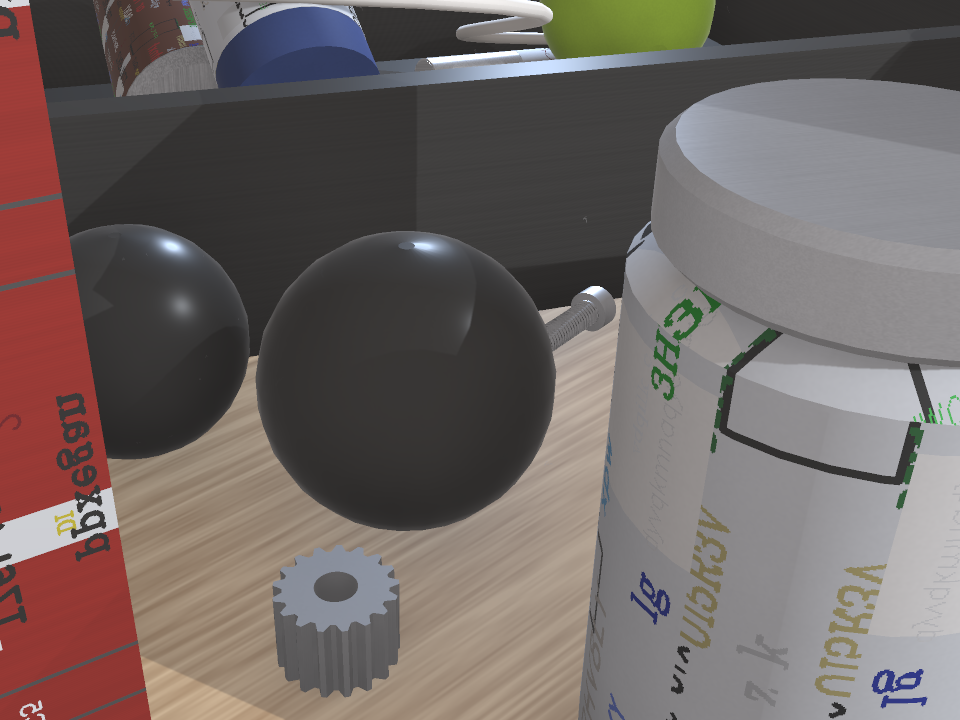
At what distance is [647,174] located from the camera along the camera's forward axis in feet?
1.142

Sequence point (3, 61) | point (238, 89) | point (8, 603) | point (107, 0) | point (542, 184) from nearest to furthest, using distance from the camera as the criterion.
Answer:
point (3, 61), point (8, 603), point (238, 89), point (542, 184), point (107, 0)

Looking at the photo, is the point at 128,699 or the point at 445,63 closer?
the point at 128,699

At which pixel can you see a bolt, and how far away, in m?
(582, 316), 0.339 m

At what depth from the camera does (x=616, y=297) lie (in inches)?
14.46

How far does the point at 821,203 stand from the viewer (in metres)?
0.138

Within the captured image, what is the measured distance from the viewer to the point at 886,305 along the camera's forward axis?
0.132 m

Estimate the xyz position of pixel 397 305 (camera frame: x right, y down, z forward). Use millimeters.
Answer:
(-16, -11, 231)

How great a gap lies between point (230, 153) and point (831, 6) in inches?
12.86

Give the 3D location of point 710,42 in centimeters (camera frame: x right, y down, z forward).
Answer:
(12.1, -16.6, 60.7)

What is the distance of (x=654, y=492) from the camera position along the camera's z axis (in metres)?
0.163

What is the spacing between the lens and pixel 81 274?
256mm

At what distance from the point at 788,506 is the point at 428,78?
198mm

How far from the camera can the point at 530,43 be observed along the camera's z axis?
1.832ft

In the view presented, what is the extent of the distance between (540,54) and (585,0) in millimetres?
43

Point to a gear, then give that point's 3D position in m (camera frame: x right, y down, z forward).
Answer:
[337, 630], at (-0.027, 0.051, 0.217)

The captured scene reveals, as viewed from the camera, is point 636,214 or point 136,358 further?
point 636,214

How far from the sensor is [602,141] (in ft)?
1.104

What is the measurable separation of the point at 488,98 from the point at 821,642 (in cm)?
20.0
